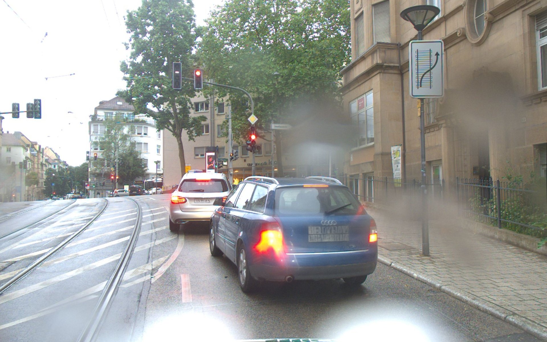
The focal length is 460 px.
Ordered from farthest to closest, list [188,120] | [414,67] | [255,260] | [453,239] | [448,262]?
[188,120] > [453,239] > [414,67] > [448,262] > [255,260]

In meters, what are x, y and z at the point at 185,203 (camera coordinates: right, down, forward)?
(-2.27, 0.81, 11.24)

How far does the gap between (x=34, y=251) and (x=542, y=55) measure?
12.6 m

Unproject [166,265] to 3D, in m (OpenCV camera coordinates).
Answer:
(-1.84, 1.53, 7.60)

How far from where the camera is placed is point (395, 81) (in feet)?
59.8

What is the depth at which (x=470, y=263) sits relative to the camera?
745 cm

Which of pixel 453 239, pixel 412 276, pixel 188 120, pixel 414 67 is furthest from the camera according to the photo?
pixel 188 120

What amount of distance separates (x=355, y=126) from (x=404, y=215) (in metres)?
7.61

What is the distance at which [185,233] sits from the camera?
1158 cm

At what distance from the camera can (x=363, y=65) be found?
19.8 metres

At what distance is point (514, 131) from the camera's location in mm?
12182

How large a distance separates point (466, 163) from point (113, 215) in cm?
1211

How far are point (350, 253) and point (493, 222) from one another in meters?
6.24

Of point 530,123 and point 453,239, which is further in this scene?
point 530,123

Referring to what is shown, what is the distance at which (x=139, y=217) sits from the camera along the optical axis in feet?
50.7

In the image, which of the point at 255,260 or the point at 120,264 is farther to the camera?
the point at 120,264

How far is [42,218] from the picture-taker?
16.4 meters

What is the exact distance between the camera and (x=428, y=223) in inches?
507

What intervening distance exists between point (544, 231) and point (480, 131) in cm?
655

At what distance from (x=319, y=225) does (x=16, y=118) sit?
3190cm

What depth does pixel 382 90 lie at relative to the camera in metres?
18.1

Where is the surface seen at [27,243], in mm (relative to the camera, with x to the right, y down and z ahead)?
(-5550, 1596, 10210)

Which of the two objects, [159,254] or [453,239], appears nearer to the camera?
[159,254]
